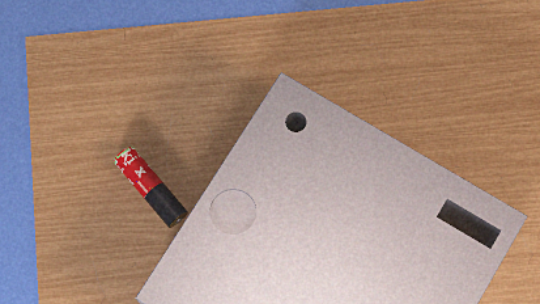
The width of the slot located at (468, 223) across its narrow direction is 15 millimetres.
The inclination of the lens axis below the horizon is 74°.
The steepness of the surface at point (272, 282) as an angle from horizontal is 0°.
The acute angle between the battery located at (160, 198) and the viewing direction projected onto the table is 44°.
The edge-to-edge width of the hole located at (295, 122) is 15 millimetres.
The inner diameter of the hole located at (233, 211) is 32 millimetres.
